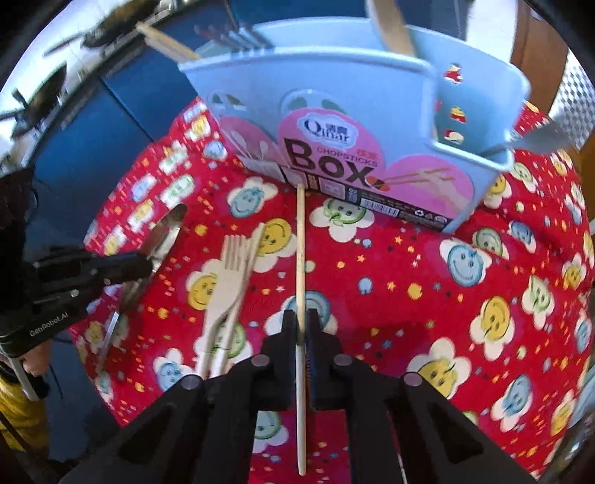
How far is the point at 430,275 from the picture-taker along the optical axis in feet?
0.403

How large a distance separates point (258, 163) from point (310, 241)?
0.257 ft

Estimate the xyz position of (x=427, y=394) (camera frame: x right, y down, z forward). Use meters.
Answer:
(0.041, 0.043, 0.055)

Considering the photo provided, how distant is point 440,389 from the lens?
0.097 metres

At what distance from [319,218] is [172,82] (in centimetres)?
64.4

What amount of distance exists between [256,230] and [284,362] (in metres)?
0.105

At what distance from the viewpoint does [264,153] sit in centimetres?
15.2

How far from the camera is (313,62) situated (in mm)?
68

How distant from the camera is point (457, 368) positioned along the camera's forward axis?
0.099m

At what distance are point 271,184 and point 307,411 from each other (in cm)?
16.4

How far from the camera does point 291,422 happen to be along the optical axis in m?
0.110

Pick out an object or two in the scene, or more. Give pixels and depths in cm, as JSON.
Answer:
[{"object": "blue box", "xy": [335, 93], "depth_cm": 8.0}, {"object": "counter", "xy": [465, 317], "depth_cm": 10.8}, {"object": "chopstick", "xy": [300, 238], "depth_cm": 14.8}]

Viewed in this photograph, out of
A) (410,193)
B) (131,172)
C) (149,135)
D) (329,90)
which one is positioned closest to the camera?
(329,90)

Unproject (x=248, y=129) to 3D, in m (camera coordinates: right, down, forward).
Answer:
(-0.033, -0.087, 0.133)

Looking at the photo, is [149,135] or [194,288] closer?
[194,288]

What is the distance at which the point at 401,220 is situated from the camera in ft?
0.466

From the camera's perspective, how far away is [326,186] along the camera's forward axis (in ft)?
0.497

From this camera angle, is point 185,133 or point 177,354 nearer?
point 177,354
